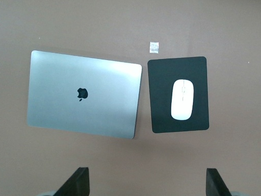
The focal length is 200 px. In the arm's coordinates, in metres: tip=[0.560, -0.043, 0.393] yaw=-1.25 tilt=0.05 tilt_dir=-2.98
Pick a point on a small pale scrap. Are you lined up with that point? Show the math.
Small pale scrap: pixel (154, 46)
Going straight down, the gripper lands at: (157, 101)
Offset right in the picture ≈ -0.006 m
Offset up in the picture ≈ 0.150 m
Picture right, in the arm's axes = (cos(yaw), sin(yaw)) = (cos(-1.25), sin(-1.25)) = (0.315, -0.949)
Picture up, in the arm's axes = (-sin(yaw), cos(yaw)) = (0.949, 0.315)
Move = offset right × picture right + offset up × picture up = -0.006 × (0.315, -0.949) + 0.150 × (0.949, 0.315) = (0.140, 0.053) m
Target = tip + move = (0.560, -0.043) + (0.140, 0.053) = (0.700, 0.010) m
Length of the move = √(0.140² + 0.053²) = 0.150 m
Lined up (within 0.02 m)? 0.150 ≥ 0.02, so no
